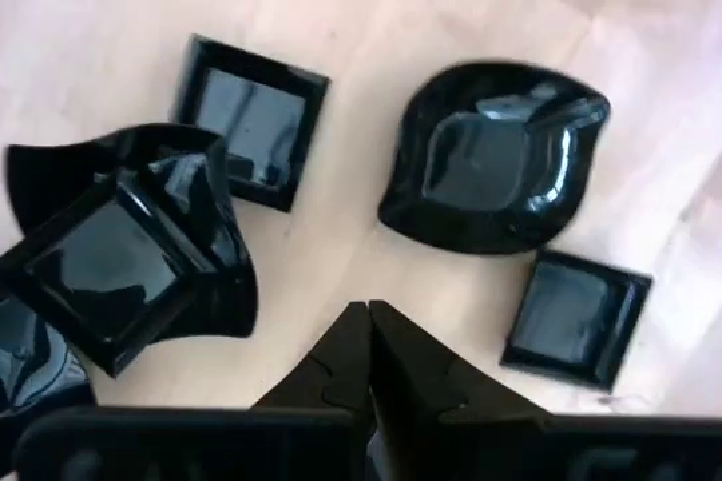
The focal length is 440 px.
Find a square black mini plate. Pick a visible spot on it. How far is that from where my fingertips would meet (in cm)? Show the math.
Where the fingertips would meet: pixel (353, 320), depth ~ 11.0 cm
Square black mini plate: pixel (250, 98), depth ~ 19.5 cm
Forward = object depth - fingertip depth = 19.5 - 11.0 = 8.5 cm
Right of the fingertips ~ -3.8 cm
Down from the fingertips ~ -8.5 cm
Straight-line distance = sqrt(forward**2 + right**2 + down**2) = sqrt(8.5**2 + (-3.8)**2 + (-8.5)**2) = 12.6 cm
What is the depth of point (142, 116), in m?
0.199
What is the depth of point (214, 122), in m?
0.195
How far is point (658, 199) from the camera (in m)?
0.218
